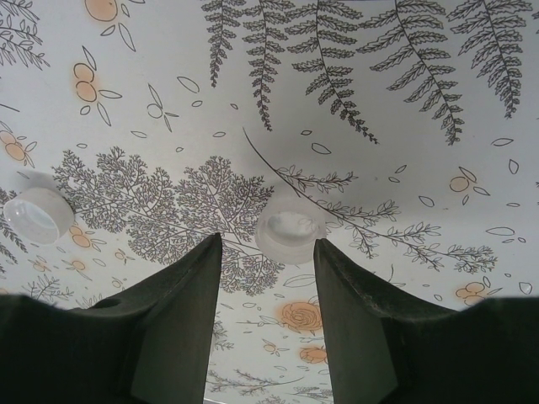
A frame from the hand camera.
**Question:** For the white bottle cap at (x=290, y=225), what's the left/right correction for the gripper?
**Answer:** 1.1 centimeters to the right

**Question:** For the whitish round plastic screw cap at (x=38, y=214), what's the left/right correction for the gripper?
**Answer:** 12.8 centimeters to the left

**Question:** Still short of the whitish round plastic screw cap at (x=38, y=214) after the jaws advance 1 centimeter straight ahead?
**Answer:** Yep

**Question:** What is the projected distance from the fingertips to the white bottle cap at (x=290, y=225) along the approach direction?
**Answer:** 1.4 centimeters

